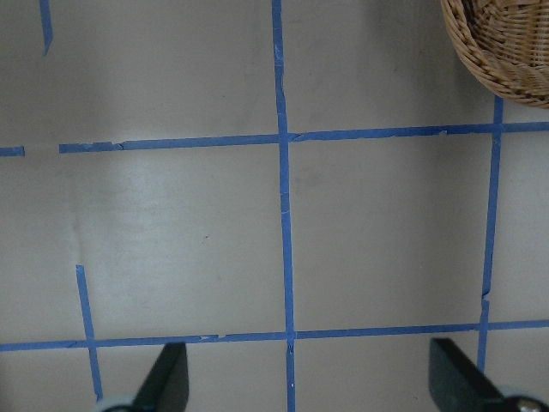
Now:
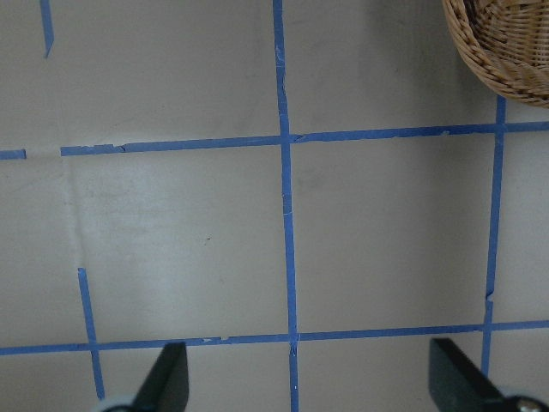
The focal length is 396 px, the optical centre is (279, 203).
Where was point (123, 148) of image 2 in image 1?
[122, 145]
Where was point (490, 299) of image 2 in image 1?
[486, 298]
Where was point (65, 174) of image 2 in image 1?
[64, 171]
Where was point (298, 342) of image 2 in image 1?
[295, 341]
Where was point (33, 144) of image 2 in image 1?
[32, 141]
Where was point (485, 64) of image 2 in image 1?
[483, 65]
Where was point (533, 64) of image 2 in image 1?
[530, 65]
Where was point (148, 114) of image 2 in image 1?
[147, 112]
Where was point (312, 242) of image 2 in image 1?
[310, 241]
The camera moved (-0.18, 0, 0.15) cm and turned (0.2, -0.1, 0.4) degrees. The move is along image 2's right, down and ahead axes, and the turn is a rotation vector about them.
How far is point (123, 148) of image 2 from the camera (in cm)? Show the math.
Match in image 1: (122, 145)
Lens distortion: small
With the camera's turn undone = (122, 145) rotated by (-0.2, 0.1, -0.4) degrees = (122, 148)
Shift in x = 122 - 123 = -1 px, too small to triangulate
Depth by eye ≈ 43.7 cm
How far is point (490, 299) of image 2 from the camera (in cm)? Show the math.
Match in image 1: (486, 298)
Lens distortion: small
With the camera's turn undone = (486, 298) rotated by (-0.2, 0.1, -0.4) degrees = (488, 298)
Shift in x = 488 - 490 = -2 px, too small to triangulate
Depth by eye ≈ 47.5 cm
